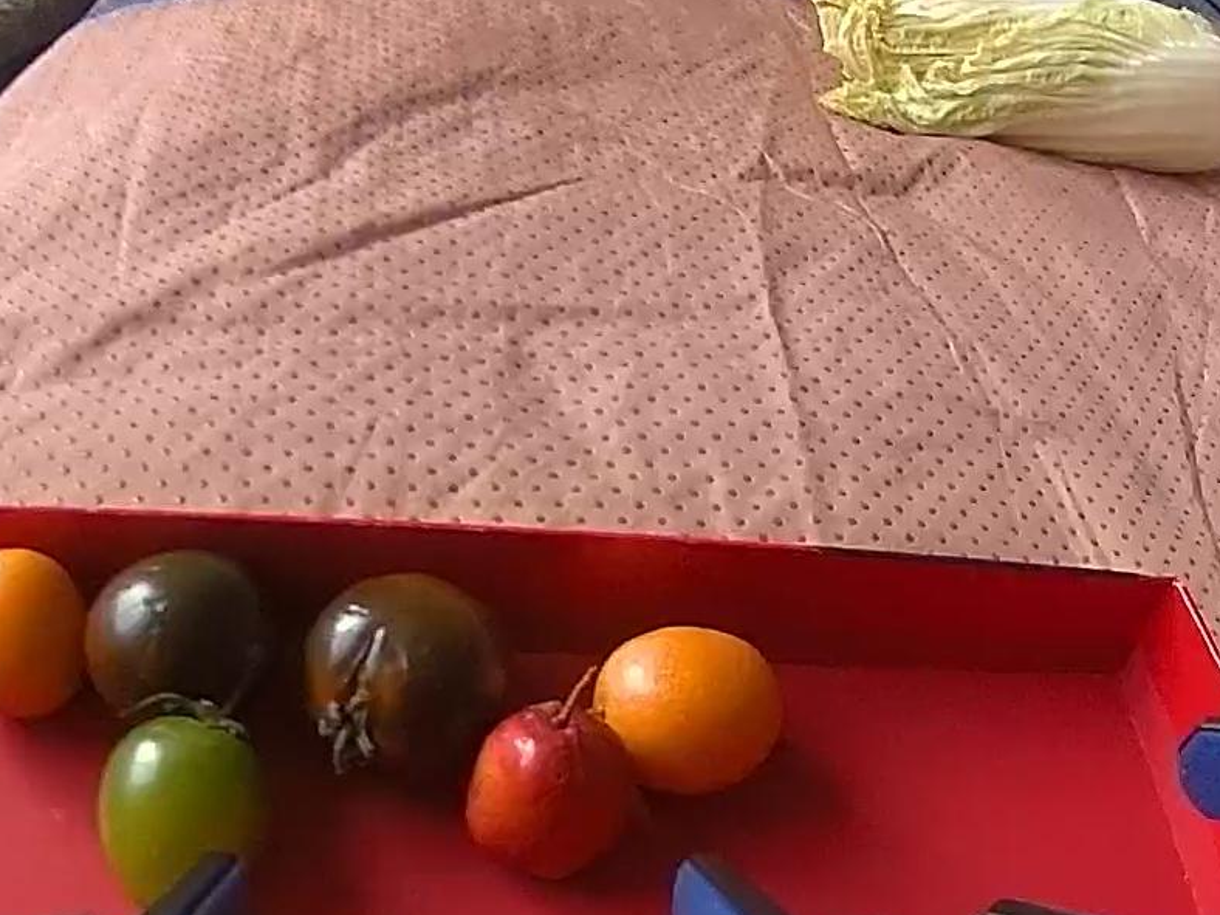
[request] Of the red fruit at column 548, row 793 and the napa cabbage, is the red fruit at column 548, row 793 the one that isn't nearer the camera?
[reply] no
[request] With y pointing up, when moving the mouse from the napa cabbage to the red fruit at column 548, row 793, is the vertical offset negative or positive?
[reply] negative
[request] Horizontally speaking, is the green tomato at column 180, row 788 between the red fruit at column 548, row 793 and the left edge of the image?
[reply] yes
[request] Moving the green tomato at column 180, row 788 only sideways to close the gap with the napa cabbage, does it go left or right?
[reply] right
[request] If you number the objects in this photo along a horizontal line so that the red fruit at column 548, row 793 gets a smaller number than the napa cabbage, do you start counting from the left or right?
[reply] left
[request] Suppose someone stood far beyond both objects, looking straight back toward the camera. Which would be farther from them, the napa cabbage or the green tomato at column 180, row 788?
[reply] the green tomato
